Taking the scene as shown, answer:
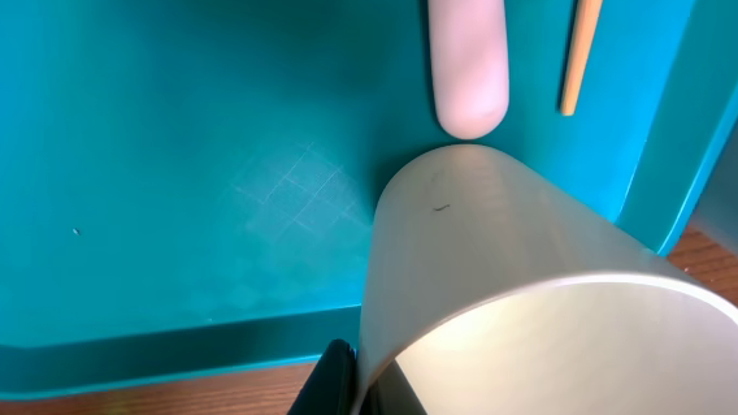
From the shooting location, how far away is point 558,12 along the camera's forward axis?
121mm

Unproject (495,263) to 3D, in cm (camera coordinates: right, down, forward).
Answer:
(2.2, 1.0, 7.5)

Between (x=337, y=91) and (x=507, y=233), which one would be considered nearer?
(x=507, y=233)

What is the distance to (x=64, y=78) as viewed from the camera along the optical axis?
114mm

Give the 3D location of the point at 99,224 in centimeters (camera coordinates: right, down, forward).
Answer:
(-9.4, 0.6, 14.3)

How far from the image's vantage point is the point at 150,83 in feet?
0.388

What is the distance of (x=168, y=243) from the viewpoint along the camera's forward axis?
0.496ft

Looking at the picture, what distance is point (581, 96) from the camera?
0.456ft

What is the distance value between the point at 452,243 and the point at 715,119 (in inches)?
4.38

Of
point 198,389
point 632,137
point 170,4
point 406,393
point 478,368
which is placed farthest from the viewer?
point 198,389

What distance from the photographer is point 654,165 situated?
155 mm

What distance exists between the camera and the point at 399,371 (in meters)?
0.077

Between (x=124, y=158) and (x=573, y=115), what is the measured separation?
14.7 cm

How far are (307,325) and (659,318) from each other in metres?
0.126

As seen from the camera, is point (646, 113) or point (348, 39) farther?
point (646, 113)

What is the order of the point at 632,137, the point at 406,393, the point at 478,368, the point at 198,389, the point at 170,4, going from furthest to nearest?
the point at 198,389 > the point at 632,137 > the point at 478,368 > the point at 170,4 > the point at 406,393

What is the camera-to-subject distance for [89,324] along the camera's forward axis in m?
0.170

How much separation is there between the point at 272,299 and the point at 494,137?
0.108 meters

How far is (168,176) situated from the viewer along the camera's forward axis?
13.6 cm

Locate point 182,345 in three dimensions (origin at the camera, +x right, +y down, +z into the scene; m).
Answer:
(-0.080, 0.059, 0.177)

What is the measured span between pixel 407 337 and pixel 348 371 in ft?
0.048

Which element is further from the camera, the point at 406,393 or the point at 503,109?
the point at 503,109
